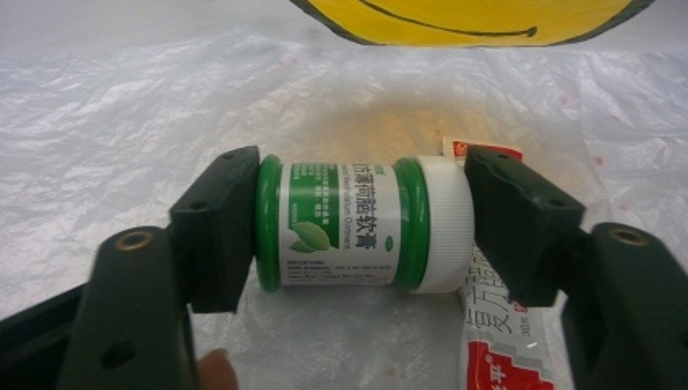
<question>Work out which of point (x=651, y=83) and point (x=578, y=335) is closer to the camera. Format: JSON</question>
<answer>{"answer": "point (x=578, y=335)"}</answer>
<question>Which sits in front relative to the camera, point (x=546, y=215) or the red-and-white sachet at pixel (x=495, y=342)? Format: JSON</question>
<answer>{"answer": "point (x=546, y=215)"}</answer>
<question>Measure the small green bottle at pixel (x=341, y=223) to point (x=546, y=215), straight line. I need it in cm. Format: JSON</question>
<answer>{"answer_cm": 4.1}</answer>
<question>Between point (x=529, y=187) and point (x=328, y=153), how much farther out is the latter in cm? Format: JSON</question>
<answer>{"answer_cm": 6.7}</answer>
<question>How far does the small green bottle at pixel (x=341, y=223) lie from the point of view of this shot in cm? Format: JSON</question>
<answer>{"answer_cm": 7.9}</answer>
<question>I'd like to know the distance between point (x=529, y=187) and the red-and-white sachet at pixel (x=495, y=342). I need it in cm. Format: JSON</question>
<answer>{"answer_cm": 4.7}</answer>
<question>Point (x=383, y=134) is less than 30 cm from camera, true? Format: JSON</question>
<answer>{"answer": true}</answer>
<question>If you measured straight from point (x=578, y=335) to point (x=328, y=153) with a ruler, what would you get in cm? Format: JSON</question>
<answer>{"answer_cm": 10.1}</answer>
